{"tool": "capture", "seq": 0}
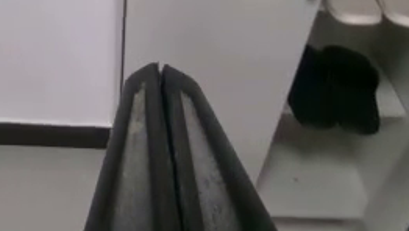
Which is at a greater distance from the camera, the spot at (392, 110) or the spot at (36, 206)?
The spot at (36, 206) is deeper.
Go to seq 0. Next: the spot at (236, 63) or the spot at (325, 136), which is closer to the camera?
The spot at (236, 63) is closest.
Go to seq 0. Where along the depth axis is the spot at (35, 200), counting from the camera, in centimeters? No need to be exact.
Depth: 105 cm.
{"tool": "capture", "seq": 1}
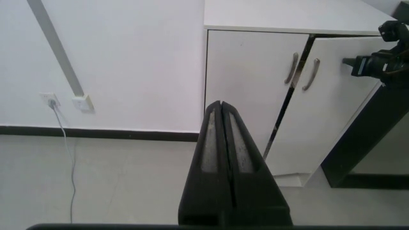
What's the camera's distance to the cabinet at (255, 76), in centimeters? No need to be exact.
It's about 55 cm away.
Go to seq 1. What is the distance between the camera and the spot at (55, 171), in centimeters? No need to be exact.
It's 101 cm away.
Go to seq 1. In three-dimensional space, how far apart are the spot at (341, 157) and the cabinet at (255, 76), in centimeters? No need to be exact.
Roughly 63 cm.
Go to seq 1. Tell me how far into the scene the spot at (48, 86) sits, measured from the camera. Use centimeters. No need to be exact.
Approximately 91 cm.
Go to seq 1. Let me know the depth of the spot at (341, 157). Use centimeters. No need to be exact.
Close to 89 cm.
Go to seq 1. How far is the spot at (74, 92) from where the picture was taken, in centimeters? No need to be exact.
The spot at (74, 92) sits about 91 cm away.
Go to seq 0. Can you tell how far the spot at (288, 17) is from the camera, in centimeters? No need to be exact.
Roughly 64 cm from the viewpoint.
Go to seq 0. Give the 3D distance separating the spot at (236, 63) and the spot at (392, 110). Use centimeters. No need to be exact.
roughly 35 cm
